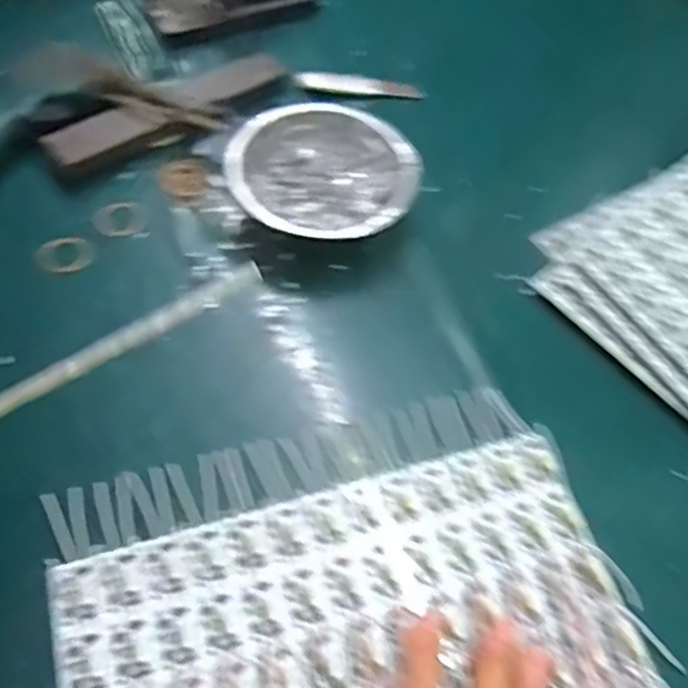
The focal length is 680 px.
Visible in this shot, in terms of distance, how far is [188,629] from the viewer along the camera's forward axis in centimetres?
35.0

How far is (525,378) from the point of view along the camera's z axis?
0.445 metres

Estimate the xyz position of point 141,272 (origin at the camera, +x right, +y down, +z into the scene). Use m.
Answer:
(-0.142, -0.050, 0.474)

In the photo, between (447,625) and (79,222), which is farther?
(79,222)

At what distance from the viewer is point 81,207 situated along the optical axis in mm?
489

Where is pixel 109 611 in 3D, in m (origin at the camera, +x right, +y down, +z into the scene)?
(-0.122, 0.139, 0.352)

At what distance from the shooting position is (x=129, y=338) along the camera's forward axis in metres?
0.348

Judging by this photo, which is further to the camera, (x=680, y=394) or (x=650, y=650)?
(x=680, y=394)

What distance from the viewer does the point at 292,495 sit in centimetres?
39.0

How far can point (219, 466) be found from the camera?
1.277 feet

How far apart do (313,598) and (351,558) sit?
0.097 ft

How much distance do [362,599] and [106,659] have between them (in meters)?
0.133

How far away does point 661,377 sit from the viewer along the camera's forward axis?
17.00 inches

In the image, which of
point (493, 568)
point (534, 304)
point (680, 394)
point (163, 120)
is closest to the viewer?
point (493, 568)

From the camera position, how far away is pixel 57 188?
1.608ft

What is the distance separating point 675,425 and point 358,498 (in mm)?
209

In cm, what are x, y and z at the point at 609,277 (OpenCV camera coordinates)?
(17.8, -4.5, 45.5)

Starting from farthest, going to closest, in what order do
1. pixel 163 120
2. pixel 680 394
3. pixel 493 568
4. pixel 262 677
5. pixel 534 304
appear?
pixel 163 120
pixel 534 304
pixel 680 394
pixel 493 568
pixel 262 677

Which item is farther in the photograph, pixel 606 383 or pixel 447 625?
pixel 606 383

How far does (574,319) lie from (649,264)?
2.44 inches

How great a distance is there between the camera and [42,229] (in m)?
0.473

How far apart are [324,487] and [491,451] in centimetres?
10.5

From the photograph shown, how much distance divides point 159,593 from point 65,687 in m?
0.059
